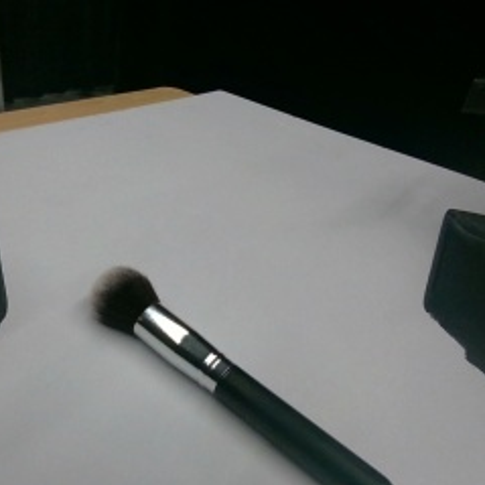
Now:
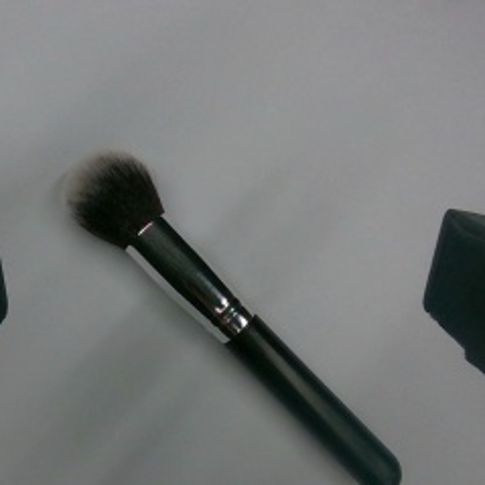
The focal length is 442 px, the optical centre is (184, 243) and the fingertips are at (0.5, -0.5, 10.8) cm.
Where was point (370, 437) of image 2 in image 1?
[356, 459]
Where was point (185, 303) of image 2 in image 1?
[178, 359]
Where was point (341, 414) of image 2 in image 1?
[325, 439]
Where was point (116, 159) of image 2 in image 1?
[123, 268]
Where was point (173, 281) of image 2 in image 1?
[168, 342]
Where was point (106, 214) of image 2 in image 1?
[117, 306]
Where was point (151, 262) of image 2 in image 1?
[150, 331]
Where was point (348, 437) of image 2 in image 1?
[335, 457]
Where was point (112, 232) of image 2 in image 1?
[122, 318]
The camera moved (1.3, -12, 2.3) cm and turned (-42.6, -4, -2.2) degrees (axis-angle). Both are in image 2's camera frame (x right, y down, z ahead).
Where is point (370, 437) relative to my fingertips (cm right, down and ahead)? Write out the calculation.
Match in image 1: (356, 459)
Lens distortion: small
Without the rotation = (356, 459) rotated by (42.6, 4, 2.2) degrees = (379, 119)
Parallax in y = 119 − 437 = -318 px
Pixels from centre = 119 − 243 = -124 px
Depth = (focal length × move down − pixels from centre × move ahead) / parallax = (442 × (-12) − (-124) × 2.3) / (-318) = (-5304 − (-285.2)) / (-318) = -5018.8 / (-318) = 15.8 cm
Right of the camera = (x − centre x) × depth / focal length = (370 − 184) × 15.8 / 442 = 6.6 cm
Down from the camera = (y − centre y) × depth / focal length = (437 − 243) × 15.8 / 442 = 6.9 cm
Offset = (right, down, depth) − fingertips = (6.6, 6.9, 15.8) − (0.5, -0.5, 10.8) = (6.1, 7.4, 5.0) cm
Is that point where the fingertips would close? no
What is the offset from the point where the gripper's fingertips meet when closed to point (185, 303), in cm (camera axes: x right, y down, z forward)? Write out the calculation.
Match in image 1: (178, 359)
Lens distortion: small
Without the rotation = (178, 359) rotated by (42.6, 4, 2.2) degrees = (214, 9)
Parallax in y = 9 − 303 = -294 px
Pixels from centre = 9 − 243 = -234 px
Depth = (focal length × move down − pixels from centre × move ahead) / parallax = (442 × (-12) − (-234) × 2.3) / (-294) = (-5304 − (-538.2)) / (-294) = -4765.8 / (-294) = 16.2 cm
Right of the camera = (x − centre x) × depth / focal length = (185 − 184) × 16.2 / 442 = 0.0 cm
Down from the camera = (y − centre y) × depth / focal length = (303 − 243) × 16.2 / 442 = 2.2 cm
Offset = (right, down, depth) − fingertips = (0.0, 2.2, 16.2) − (0.5, -0.5, 10.8) = (-0.5, 2.7, 5.4) cm
Is that point where the fingertips would close? no
